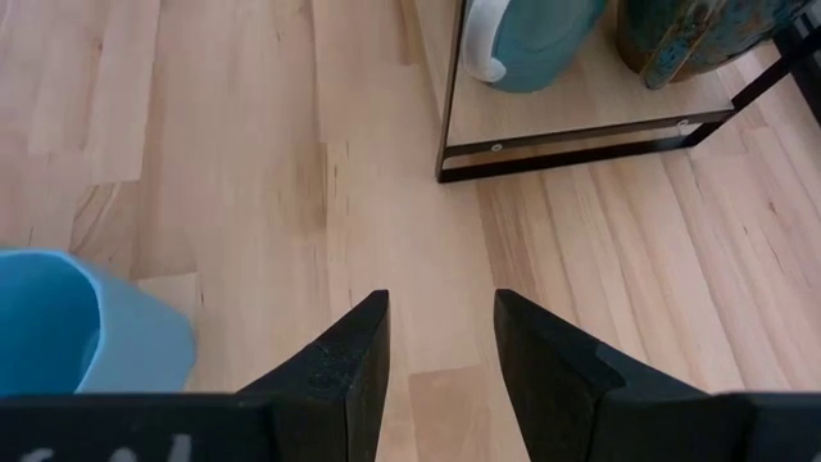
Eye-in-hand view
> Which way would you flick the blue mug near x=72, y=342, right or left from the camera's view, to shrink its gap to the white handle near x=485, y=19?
right
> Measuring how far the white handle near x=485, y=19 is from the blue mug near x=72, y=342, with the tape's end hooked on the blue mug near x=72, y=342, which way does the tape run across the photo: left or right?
right
